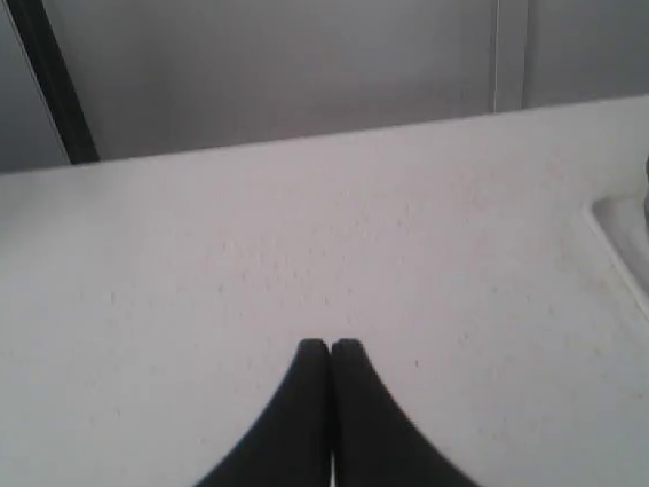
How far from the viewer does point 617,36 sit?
1069 millimetres

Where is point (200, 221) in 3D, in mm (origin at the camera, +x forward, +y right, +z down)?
(567, -125, -22)

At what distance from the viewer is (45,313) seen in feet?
1.54

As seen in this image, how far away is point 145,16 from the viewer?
1.00 meters

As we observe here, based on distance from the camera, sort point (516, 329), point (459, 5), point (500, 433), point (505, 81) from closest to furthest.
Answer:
point (500, 433)
point (516, 329)
point (459, 5)
point (505, 81)

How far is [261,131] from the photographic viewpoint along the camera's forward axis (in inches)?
44.10

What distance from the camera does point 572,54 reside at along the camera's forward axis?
42.84 inches

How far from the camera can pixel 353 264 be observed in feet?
1.55

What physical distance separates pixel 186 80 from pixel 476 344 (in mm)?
854

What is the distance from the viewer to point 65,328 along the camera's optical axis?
450mm

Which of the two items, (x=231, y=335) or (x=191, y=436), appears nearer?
(x=191, y=436)

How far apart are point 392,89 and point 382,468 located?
1092 millimetres

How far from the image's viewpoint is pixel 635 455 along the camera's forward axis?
300 mm

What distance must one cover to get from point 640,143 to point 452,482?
610 mm

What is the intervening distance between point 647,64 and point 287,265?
966 millimetres

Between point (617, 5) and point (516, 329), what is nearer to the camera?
point (516, 329)

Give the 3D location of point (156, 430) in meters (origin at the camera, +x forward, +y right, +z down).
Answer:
(0.353, -0.104, 0.115)

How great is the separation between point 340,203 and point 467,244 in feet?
0.47

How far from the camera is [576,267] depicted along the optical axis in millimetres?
433

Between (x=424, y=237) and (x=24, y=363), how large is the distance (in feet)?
1.08

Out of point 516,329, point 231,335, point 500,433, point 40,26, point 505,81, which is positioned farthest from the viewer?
point 505,81

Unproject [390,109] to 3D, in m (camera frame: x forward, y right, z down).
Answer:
(1.125, 0.133, -0.269)

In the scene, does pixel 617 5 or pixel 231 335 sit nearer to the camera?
pixel 231 335
